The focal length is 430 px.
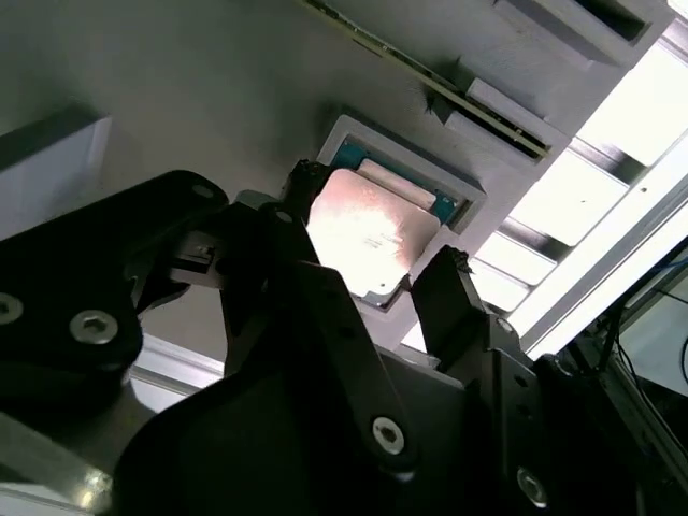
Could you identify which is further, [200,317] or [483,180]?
[200,317]

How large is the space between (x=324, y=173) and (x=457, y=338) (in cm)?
6.6

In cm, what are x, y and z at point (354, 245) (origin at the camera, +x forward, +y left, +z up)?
(15.2, -0.4, 0.4)

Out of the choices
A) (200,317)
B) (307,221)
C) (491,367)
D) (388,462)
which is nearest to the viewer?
(388,462)

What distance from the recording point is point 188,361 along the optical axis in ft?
0.714

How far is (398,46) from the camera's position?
131 mm

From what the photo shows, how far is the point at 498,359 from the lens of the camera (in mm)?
97

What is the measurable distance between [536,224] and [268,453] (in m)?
0.148

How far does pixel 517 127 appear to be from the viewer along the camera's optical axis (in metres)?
0.122

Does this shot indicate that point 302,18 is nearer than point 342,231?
Yes

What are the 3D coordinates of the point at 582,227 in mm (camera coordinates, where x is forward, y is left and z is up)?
(172, -97, 12)

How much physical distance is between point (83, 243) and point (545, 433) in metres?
0.093

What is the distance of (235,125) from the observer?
14.5cm

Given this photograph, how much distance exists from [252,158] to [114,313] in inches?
3.77

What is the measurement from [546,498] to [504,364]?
33 millimetres

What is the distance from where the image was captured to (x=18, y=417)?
2.20 inches

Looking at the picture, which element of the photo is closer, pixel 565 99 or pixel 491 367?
pixel 491 367

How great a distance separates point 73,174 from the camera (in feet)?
0.464

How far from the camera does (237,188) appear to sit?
0.158 m

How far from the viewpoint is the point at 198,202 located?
10.0 cm

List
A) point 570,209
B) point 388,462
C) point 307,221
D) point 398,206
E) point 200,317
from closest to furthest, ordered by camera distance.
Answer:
point 388,462 → point 307,221 → point 398,206 → point 570,209 → point 200,317

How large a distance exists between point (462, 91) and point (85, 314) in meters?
0.107

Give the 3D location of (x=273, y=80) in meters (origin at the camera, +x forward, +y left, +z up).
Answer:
(0.137, 0.022, 0.057)
